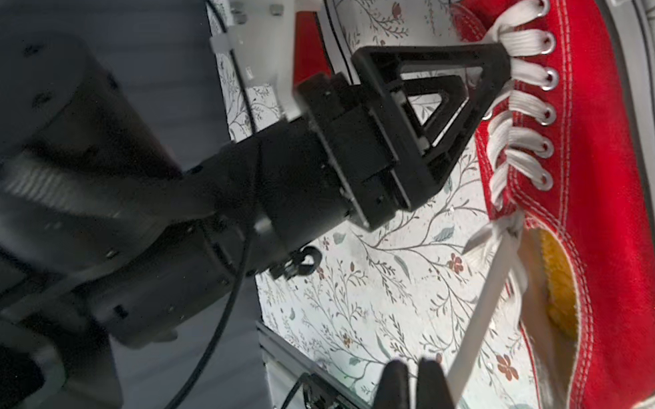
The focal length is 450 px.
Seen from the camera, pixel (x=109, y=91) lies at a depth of 6.5 in.
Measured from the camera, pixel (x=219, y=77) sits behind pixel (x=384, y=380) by 25.4 in.
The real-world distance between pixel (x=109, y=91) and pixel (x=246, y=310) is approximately 27.6 in.
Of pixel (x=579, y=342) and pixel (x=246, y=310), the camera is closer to pixel (x=579, y=342).
